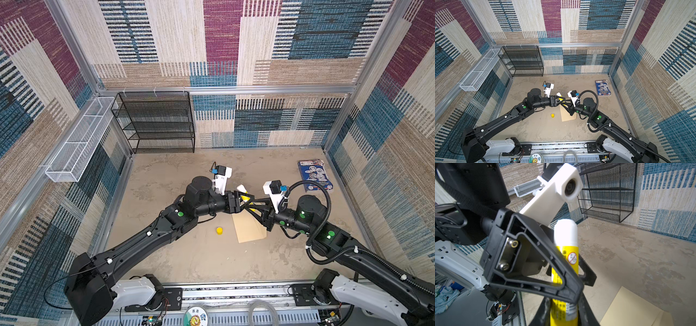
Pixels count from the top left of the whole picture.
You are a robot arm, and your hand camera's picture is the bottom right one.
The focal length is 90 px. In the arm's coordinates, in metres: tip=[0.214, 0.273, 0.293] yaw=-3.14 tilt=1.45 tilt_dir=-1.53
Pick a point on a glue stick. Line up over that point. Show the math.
Glue stick: pixel (564, 248)
Where the gripper would land: (563, 296)
Offset right in the picture: about 0.015 m
Offset up in the picture: about 0.015 m
Picture right, in the arm's axes = (cos(yaw), sin(yaw)) = (cos(-3.14), sin(-3.14)) = (-1.000, -0.002)
Picture up, in the arm's axes = (-sin(yaw), cos(yaw)) = (0.002, -1.000)
Move = offset right * picture right + offset up * picture up = 0.015 * (-1.000, -0.002) + 0.015 * (0.002, -1.000) = (-0.015, -0.015) m
New position = tip + move = (0.214, 0.273) + (-0.015, -0.015) = (0.199, 0.258) m
Distance to move = sqrt((-0.015)^2 + (-0.015)^2) = 0.021 m
Already lined up (within 0.02 m)? 0.021 >= 0.02, so no
